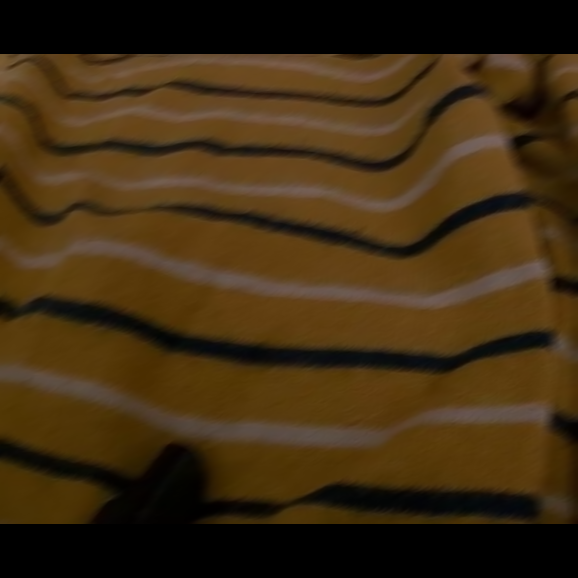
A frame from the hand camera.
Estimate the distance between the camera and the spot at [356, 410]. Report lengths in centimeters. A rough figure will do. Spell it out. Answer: Eleven centimetres.
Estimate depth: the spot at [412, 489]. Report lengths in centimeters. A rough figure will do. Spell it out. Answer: Nine centimetres.
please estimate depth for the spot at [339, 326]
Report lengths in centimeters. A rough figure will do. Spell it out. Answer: Twelve centimetres.
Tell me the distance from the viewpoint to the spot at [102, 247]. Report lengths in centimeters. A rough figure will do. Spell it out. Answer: Fourteen centimetres.
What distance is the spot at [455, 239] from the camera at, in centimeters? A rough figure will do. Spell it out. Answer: Thirteen centimetres.
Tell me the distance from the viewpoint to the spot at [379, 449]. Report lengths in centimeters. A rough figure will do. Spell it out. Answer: Ten centimetres.
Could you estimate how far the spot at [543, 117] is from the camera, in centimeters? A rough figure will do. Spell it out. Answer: Sixteen centimetres.
